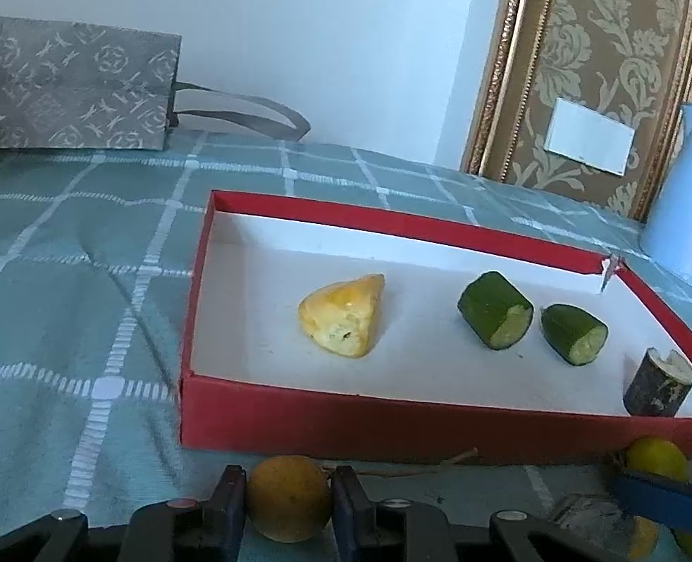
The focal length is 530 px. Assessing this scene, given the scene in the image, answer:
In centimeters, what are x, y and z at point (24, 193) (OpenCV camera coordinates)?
(-24.1, -7.5, 34.6)

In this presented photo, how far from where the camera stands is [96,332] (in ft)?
0.719

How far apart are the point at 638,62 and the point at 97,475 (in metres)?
0.929

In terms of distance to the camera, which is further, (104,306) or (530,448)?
(104,306)

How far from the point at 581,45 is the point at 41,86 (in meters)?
0.733

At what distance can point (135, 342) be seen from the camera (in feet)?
0.721

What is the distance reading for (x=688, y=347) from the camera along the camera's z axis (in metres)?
0.302

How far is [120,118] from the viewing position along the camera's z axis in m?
0.446

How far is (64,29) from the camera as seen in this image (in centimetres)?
39.7

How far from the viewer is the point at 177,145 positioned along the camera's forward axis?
509 millimetres

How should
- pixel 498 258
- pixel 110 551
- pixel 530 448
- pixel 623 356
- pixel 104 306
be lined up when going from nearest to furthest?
pixel 110 551
pixel 530 448
pixel 104 306
pixel 623 356
pixel 498 258

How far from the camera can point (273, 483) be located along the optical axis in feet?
0.411

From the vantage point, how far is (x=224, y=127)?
0.619 meters

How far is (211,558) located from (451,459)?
0.415 ft

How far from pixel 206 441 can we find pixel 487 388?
0.141m

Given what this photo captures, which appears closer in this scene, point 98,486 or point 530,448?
point 98,486

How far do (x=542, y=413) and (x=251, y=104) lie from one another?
1.672 feet

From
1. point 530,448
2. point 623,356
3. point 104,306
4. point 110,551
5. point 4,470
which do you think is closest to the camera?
point 110,551

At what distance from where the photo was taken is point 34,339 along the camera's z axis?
204 mm

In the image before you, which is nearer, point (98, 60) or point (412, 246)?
point (412, 246)

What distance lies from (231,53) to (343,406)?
0.683m

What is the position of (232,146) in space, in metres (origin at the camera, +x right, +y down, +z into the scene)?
(-0.118, -0.146, 0.546)

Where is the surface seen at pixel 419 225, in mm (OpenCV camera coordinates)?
(50, -38, 352)
